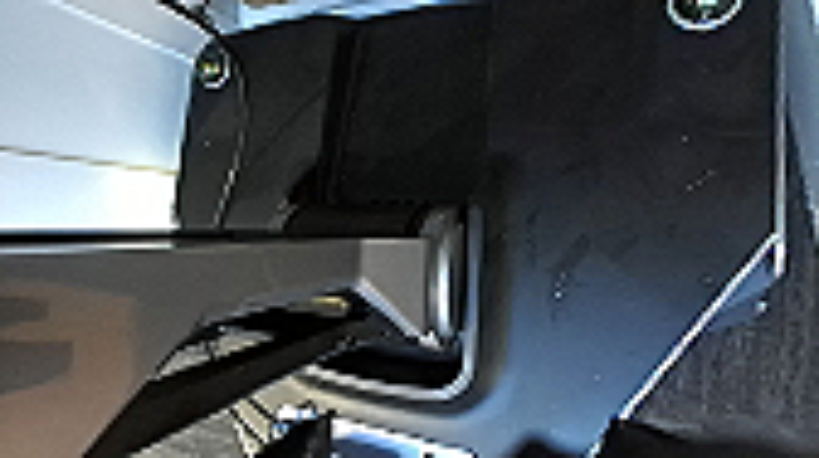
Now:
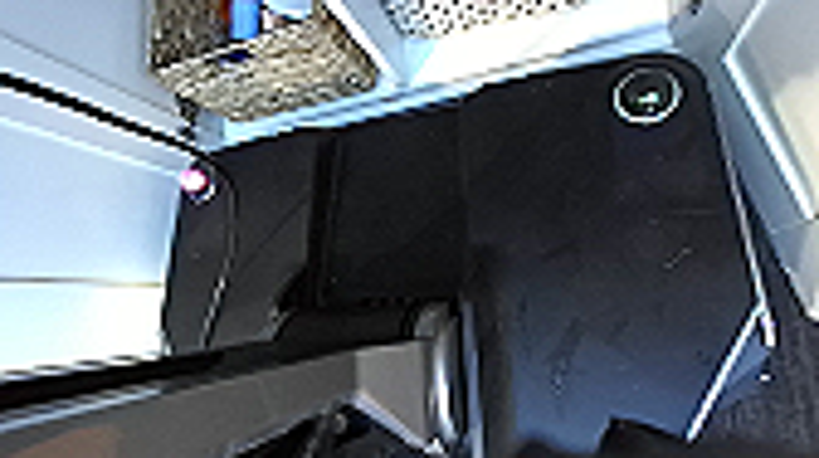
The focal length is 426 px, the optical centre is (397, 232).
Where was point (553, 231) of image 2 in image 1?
[575, 143]
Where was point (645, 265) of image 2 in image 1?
[666, 185]
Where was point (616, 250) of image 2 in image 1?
[638, 168]
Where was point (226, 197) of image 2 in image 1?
[237, 85]
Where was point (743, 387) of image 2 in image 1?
[737, 313]
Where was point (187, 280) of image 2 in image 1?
[197, 167]
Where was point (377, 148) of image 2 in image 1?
[400, 42]
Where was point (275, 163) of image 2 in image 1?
[290, 51]
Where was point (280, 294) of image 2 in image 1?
[290, 188]
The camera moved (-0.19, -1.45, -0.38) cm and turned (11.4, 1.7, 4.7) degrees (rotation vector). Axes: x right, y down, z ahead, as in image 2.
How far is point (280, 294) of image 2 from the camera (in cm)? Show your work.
Same point in image 1: (290, 188)
Lens distortion: small
Corrected for the turn = (290, 188) rotated by (-11.4, -1.7, -4.7) degrees = (276, 282)
Parallax in y = 282 − 294 = -12 px
Pixels from centre = 282 − 232 = 50 px
Depth = (focal length × move down − pixels from centre × move ahead) / parallax = (426 × (-1.45) − 50 × (-0.38)) / (-12) = (-617.7 − (-19)) / (-12) = -598.7 / (-12) = 49.9 cm
